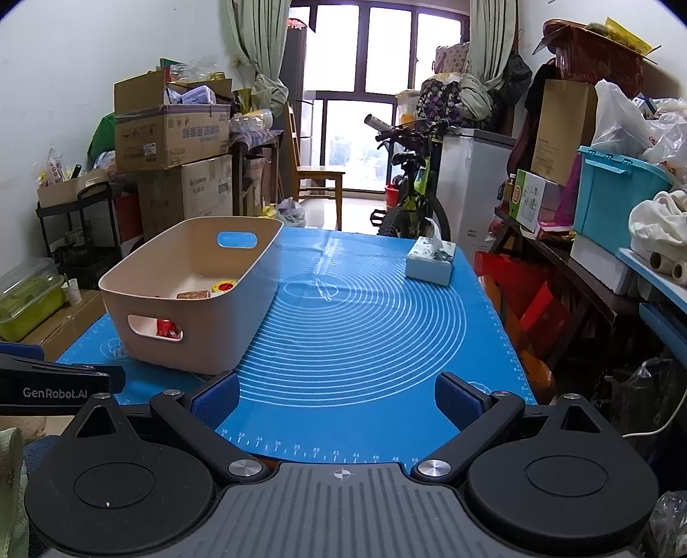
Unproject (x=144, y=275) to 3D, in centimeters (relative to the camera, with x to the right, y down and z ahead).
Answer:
(-31.1, -4.2, 43.1)

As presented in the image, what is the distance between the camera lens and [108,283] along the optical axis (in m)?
0.340

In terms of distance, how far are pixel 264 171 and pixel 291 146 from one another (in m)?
0.307

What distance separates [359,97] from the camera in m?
2.819

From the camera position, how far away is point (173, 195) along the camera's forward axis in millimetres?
1044

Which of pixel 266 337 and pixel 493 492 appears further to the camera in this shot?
pixel 266 337

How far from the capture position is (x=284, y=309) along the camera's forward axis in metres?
0.515

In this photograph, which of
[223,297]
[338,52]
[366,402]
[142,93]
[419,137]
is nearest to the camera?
[223,297]

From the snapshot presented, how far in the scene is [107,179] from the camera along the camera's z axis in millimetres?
995

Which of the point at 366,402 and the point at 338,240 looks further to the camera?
the point at 338,240

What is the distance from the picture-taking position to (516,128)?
1.839 metres

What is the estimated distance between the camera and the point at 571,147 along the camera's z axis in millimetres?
820

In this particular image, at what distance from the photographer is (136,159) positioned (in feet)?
2.945

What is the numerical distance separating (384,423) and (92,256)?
1.287m

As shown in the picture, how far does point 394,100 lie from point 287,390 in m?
3.324

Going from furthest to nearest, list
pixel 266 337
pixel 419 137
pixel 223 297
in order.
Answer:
1. pixel 419 137
2. pixel 266 337
3. pixel 223 297

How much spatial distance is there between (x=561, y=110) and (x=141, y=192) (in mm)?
1667

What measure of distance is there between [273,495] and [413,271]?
0.612 metres

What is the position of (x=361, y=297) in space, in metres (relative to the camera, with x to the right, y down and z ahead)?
(0.030, -0.008, 0.565)

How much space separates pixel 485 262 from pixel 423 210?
33.3cm

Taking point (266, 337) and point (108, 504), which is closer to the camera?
point (108, 504)

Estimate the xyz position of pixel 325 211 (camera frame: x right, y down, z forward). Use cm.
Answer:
(-15.6, -76.8, 265.1)

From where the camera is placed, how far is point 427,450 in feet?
0.978
